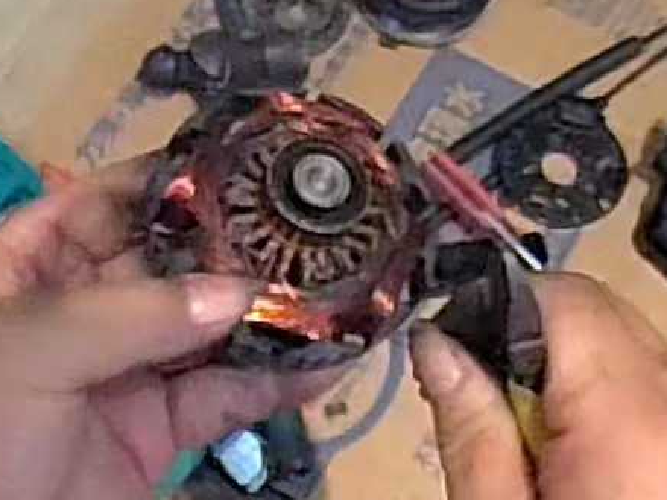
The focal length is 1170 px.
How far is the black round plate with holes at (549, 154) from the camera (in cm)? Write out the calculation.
Edges: (489, 168), (629, 167)
Physical size ≈ 10.3 cm
Size in the image = √((629 - 489)² + (168 - 167)²) = 140 px
Depth = focal length · physical size / size in the image = 1170 · 10.3 / 140 = 86.1 cm
